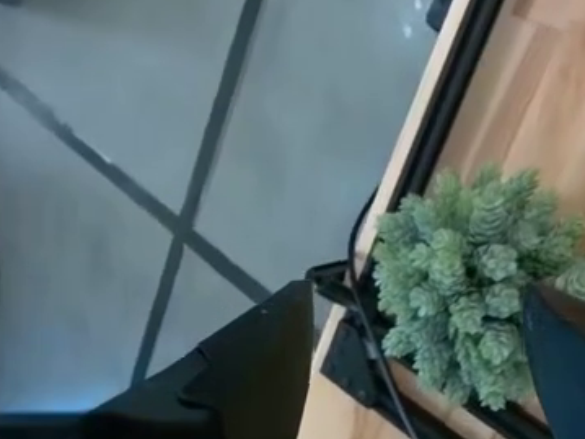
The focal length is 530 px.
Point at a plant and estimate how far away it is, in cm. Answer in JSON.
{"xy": [476, 240], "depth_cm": 30.8}
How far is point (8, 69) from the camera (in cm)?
246.9
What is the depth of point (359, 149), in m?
1.477
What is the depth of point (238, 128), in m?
1.722
